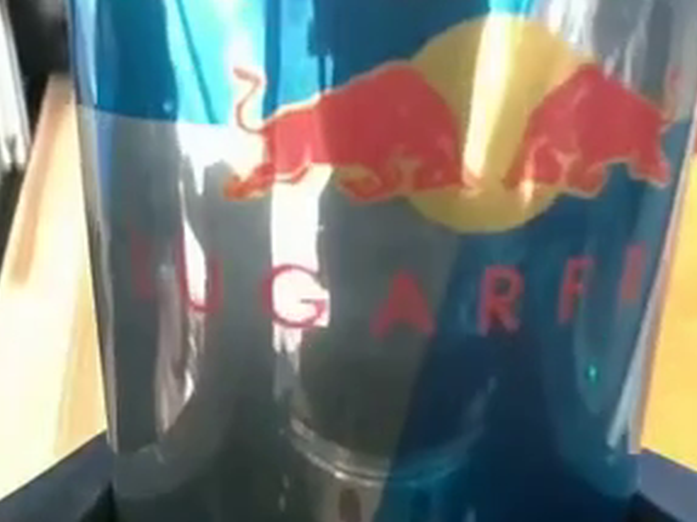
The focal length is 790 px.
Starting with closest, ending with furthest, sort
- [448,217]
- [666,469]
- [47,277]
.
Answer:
1. [448,217]
2. [666,469]
3. [47,277]

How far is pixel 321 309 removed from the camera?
0.062m

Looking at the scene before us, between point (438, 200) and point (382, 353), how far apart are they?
1.3cm

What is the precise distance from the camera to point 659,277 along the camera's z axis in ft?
0.234

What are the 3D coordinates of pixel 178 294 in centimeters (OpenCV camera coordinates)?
(-1.4, 0.3, 6.5)

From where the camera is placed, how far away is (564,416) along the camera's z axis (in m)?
0.068

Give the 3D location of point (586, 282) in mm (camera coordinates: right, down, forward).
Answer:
(19, 2, 65)

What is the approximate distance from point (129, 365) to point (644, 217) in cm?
4.6

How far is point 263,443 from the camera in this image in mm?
65

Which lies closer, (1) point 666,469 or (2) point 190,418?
(2) point 190,418

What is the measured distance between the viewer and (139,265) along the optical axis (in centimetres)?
6.7

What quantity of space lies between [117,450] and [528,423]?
4.0 centimetres

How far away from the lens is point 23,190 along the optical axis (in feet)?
1.985

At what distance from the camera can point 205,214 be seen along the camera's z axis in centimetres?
6.2

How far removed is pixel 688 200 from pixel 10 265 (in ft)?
1.432

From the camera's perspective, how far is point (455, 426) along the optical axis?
0.064 metres

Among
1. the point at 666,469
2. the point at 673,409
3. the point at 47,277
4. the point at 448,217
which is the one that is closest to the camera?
the point at 448,217

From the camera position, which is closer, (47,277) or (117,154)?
(117,154)

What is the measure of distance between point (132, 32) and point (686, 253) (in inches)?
15.76

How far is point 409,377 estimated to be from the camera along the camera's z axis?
63mm

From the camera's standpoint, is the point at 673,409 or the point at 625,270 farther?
the point at 673,409

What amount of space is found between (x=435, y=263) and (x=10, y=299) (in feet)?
1.742

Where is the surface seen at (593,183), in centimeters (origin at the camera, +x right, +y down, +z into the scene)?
(1.9, -0.6, 6.3)
